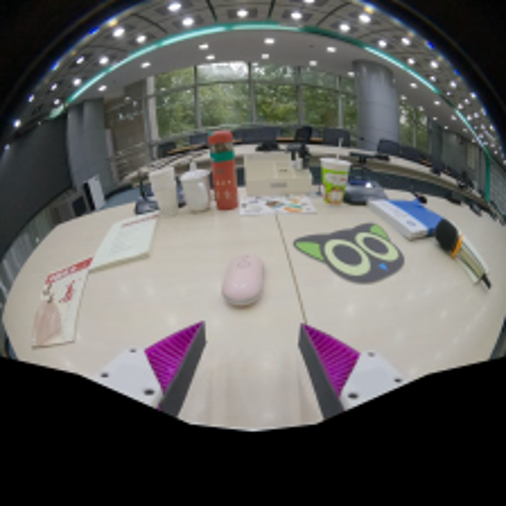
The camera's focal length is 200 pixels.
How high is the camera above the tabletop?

0.223 m

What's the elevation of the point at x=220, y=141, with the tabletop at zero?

0.192 m

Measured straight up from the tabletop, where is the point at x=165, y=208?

0.026 m

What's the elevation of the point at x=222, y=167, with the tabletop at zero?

0.123 m

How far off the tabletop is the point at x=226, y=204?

0.016 m

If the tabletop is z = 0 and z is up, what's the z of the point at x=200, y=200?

0.037 m

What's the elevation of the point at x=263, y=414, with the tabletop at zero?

0.000 m

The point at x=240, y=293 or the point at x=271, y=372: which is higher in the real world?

the point at x=240, y=293

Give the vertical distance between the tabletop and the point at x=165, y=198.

0.057 m

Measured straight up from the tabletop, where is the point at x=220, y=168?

0.118 m

